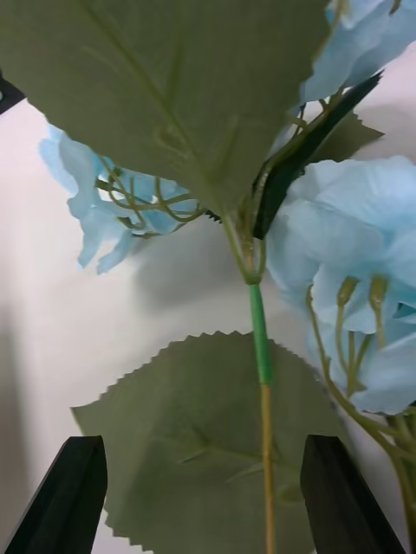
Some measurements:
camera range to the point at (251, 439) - 14 centimeters
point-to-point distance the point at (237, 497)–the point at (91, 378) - 9 centimeters
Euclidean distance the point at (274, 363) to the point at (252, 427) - 3 centimeters
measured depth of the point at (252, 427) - 14 centimeters
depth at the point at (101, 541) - 15 centimeters
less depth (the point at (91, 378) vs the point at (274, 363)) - the point at (274, 363)
